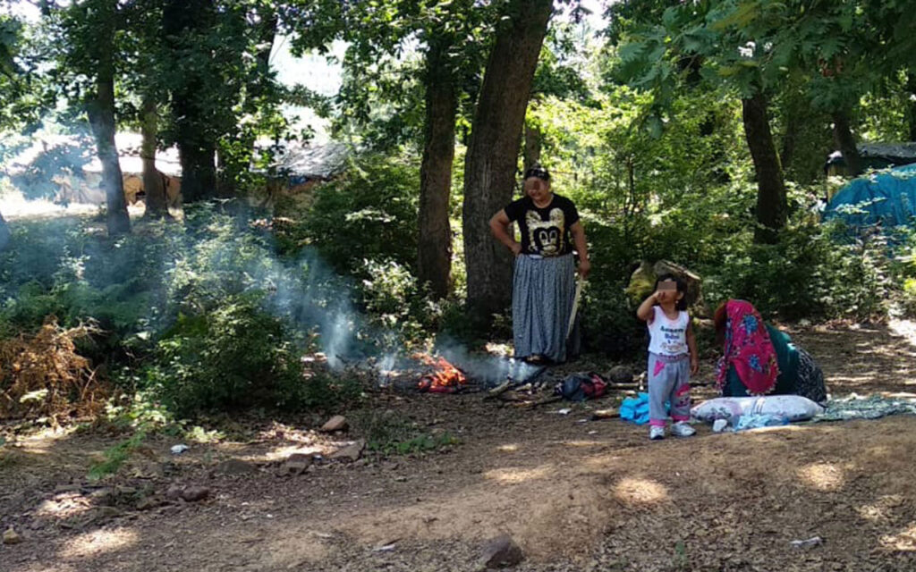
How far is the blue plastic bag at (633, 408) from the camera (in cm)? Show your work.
Opposite edges: (639, 392), (639, 425)
True size ≈ 24.8 cm
Size in the image = 425 − 392 = 33 px
Focal length ≈ 920 px
Distance from the camera = focal length × true size / size in the image = 920 × 24.8 / 33 = 691.4 cm
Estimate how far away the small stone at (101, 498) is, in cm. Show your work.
Opposite edges: (89, 497), (115, 498)
True size ≈ 14.7 cm
Size in the image = √((115 − 89)² + (498 − 497)²) = 26 px
Distance from the camera = focal length × true size / size in the image = 920 × 14.7 / 26 = 520.2 cm
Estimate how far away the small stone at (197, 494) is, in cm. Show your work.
Opposite edges: (180, 494), (209, 492)
True size ≈ 16.8 cm
Size in the image = √((209 − 180)² + (494 − 492)²) = 29 px
Distance from the camera = focal length × true size / size in the image = 920 × 16.8 / 29 = 533.0 cm
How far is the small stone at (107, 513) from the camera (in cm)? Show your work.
Opposite edges: (96, 512), (122, 512)
True size ≈ 13.9 cm
Size in the image = 122 − 96 = 26 px
Distance from the camera = focal length × true size / size in the image = 920 × 13.9 / 26 = 491.8 cm
